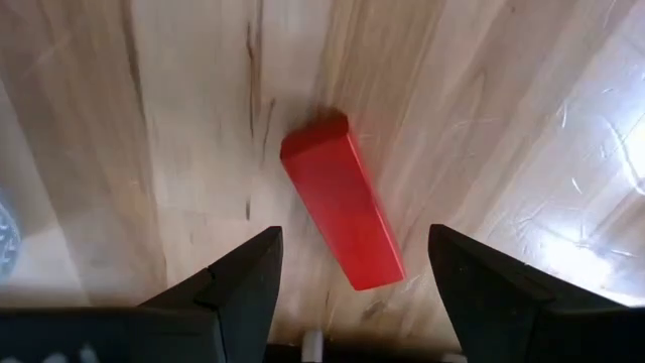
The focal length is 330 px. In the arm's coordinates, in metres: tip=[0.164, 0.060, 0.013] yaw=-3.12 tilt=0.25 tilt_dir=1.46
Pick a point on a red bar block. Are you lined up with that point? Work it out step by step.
Red bar block: pixel (318, 152)
Going straight down, the gripper lands at: (358, 209)
Gap right in the image ~ -0.014 m
Gap up in the image ~ 0.024 m
Image right, in the arm's axes = (cos(yaw), sin(yaw)) = (cos(-3.12), sin(-3.12)) = (-1.000, -0.022)
Image up, in the arm's axes = (-sin(yaw), cos(yaw)) = (0.022, -1.000)
Move = gap right * image right + gap up * image up = -0.014 * (-1.000, -0.022) + 0.024 * (0.022, -1.000) = (0.015, -0.024) m
Target = tip + move = (0.164, 0.060) + (0.015, -0.024) = (0.179, 0.036) m
Length of the move = sqrt(0.015**2 + (-0.024)**2) = 0.028 m
Lined up (within 0.02 m)? 0.028 >= 0.02, so no
